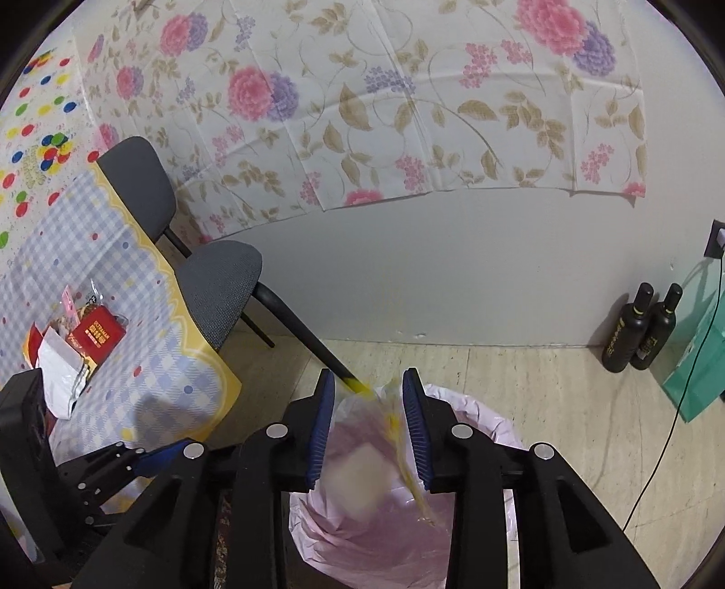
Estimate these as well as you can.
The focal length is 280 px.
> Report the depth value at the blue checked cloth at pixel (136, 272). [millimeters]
Roughly 440 mm from the viewpoint.
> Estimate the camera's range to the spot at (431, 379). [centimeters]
That's 65.1 cm.
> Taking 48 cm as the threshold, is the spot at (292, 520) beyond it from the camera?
no
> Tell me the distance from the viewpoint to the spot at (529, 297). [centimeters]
50.1 cm.
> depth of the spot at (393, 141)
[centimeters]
Depth: 37.2 cm.
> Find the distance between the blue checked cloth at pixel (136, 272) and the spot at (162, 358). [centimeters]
It's about 36.0 cm.
